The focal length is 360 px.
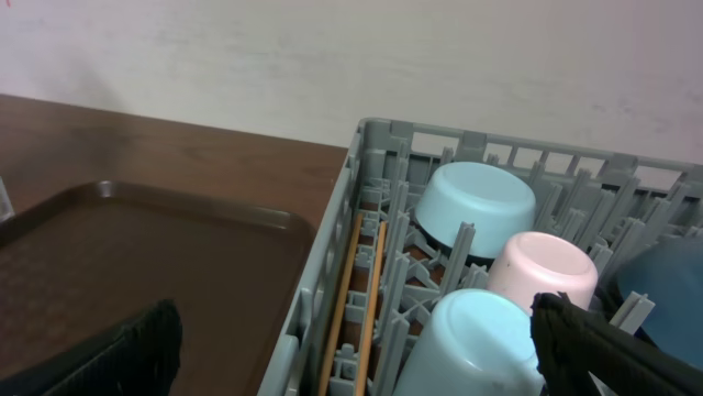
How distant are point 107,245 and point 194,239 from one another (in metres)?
0.081

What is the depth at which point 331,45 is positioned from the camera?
1.805 ft

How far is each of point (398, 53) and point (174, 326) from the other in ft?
1.727

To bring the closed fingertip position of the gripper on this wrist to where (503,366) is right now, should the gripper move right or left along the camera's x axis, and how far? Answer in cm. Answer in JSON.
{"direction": "right", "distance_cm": 6.9}

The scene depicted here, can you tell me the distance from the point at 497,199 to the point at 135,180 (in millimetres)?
439

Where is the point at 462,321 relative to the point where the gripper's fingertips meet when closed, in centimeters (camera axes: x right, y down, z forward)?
(5.8, 2.8, 8.3)

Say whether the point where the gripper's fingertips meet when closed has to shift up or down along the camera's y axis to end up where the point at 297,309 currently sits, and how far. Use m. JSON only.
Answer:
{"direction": "down", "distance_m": 0.024}

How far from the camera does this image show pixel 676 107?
513mm

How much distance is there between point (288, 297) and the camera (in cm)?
31.6

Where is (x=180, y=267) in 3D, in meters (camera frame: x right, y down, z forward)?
(-0.158, 0.067, 0.335)

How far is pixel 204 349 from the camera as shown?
0.870ft

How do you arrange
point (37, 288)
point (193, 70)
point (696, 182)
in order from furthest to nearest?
point (193, 70)
point (696, 182)
point (37, 288)

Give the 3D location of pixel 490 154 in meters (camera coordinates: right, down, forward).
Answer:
(0.186, -0.054, 0.465)

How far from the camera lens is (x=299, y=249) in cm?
37.5

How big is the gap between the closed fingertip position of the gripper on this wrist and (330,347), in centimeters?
17.7

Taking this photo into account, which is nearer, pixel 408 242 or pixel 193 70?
pixel 408 242

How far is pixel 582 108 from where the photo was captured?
53.3cm

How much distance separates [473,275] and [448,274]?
0.066 m

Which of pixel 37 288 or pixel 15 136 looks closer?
pixel 37 288

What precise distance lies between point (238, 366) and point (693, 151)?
2.269ft

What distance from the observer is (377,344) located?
10.68 inches

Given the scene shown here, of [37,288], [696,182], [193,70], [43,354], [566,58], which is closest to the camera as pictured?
[43,354]

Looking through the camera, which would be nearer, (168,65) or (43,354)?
(43,354)

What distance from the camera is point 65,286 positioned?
0.302 metres

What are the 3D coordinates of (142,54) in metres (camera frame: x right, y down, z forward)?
(-0.354, -0.243, 0.607)

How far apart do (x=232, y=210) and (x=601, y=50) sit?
544mm

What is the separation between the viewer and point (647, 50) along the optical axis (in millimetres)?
486
